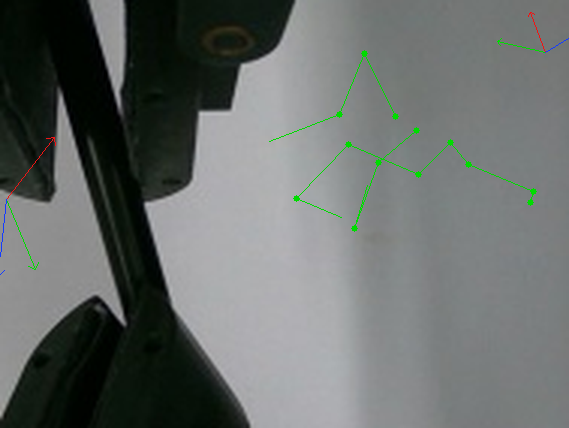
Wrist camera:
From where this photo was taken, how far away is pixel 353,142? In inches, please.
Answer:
About 6.9in.
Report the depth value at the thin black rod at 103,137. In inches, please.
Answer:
About 3.1in.
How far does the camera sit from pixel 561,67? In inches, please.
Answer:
About 6.3in.
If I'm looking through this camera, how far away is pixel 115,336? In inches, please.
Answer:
About 3.5in.
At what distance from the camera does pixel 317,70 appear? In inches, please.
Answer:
About 6.7in.
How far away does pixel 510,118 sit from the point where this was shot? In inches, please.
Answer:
About 6.5in.
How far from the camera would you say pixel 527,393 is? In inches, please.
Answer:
About 7.1in.
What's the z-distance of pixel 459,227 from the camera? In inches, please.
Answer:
About 6.9in.
